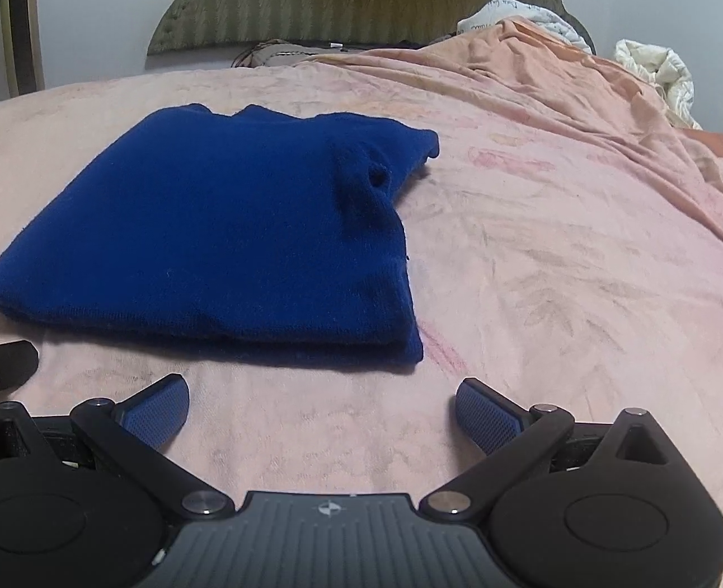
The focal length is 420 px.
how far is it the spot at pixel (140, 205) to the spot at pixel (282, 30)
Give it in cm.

146.7 centimeters or so.

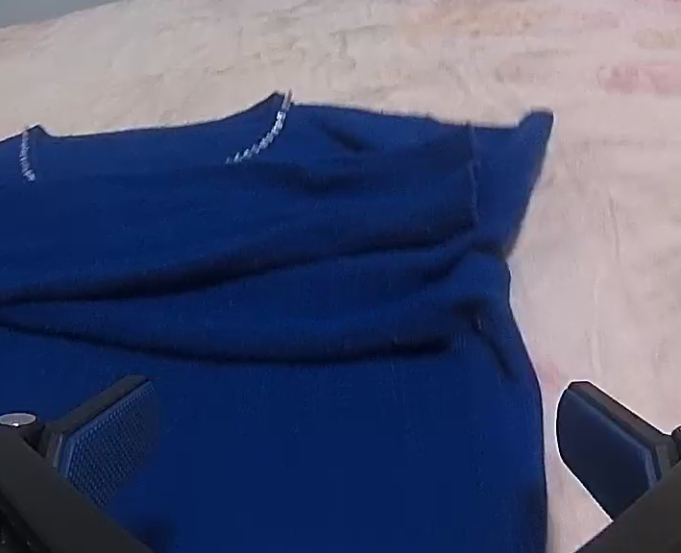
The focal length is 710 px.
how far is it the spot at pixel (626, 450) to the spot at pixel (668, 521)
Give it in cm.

3.4 centimeters or so.

